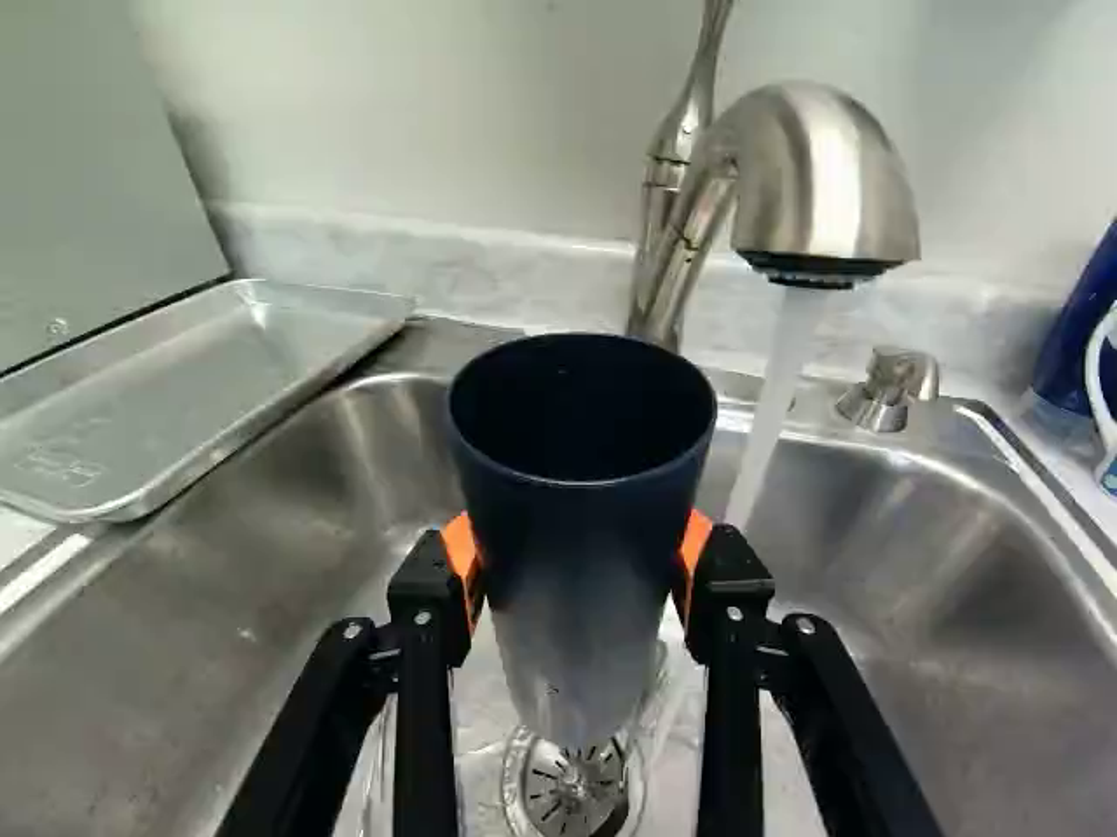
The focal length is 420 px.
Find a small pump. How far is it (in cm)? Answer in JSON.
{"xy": [889, 389], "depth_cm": 33.2}
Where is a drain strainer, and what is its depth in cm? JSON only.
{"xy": [575, 790], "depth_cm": 32.4}
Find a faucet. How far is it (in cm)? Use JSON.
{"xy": [821, 175], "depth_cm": 11.5}
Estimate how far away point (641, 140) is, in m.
0.37
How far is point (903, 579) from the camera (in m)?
0.34
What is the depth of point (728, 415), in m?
0.35
